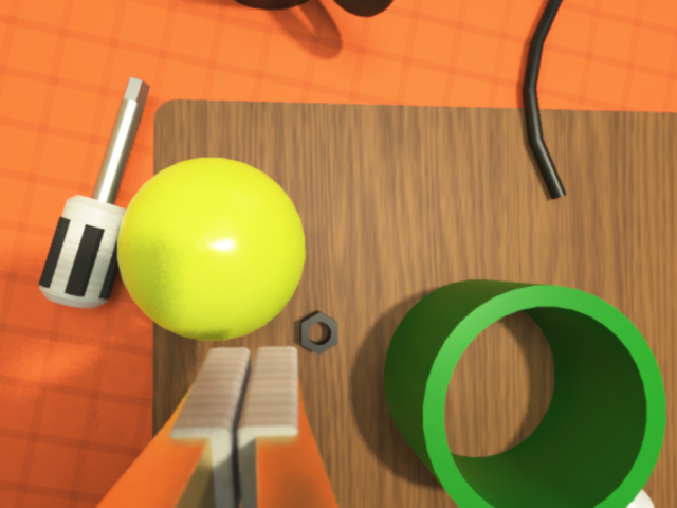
Query: Is the camera closer to the ball located at (x=211, y=249) than to the screwdriver located at (x=94, y=219)? Answer yes or no.
Result: Yes
Query: Say how far the ball located at (x=211, y=249) is from the screwdriver located at (x=94, y=219). Measure in centimetres. Digits only.
Result: 6.6
Query: Please verify whether the lens is less than 9 cm from pixel (x=329, y=308). Answer yes or no.
Result: No
